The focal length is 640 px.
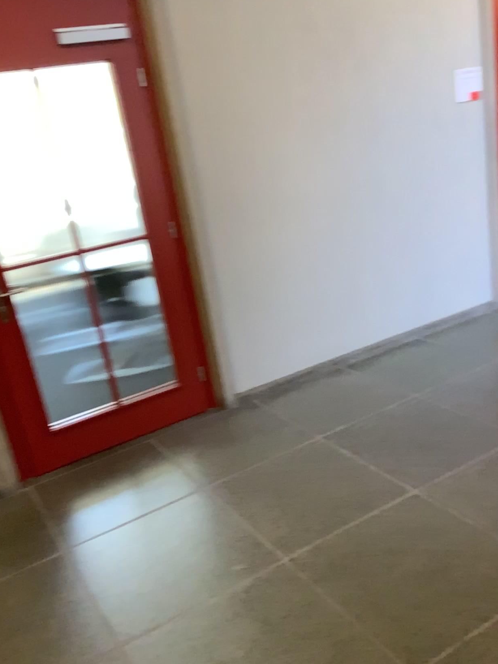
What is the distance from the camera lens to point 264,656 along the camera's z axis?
2024 millimetres

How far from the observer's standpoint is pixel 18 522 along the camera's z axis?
3005 mm

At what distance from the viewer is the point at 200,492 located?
3.02m

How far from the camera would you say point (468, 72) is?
4.23m

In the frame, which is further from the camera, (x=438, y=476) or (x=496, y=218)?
(x=496, y=218)

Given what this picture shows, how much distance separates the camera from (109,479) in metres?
3.26

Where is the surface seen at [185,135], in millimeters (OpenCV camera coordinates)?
(-341, -1054, 3474)

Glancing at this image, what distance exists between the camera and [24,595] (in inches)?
98.0

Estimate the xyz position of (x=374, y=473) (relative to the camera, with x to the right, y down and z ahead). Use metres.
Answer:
(0.57, 0.65, 2.94)

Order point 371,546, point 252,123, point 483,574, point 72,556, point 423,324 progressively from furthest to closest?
point 423,324 > point 252,123 > point 72,556 > point 371,546 > point 483,574

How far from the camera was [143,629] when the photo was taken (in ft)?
7.29

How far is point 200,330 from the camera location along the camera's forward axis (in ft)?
12.4

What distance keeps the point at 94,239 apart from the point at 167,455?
119cm

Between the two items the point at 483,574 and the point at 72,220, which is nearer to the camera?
the point at 483,574

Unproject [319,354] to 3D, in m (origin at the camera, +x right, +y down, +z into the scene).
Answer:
(0.46, 0.15, 4.21)

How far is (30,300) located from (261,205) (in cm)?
141

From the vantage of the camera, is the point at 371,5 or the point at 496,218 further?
the point at 496,218

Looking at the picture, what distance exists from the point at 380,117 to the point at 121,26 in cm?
172

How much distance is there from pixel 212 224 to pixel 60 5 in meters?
1.30

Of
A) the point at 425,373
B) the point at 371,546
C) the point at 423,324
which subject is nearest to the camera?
the point at 371,546

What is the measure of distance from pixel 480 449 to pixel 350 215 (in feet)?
5.79

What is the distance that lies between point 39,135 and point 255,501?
1.99 m

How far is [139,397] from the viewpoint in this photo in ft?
12.1
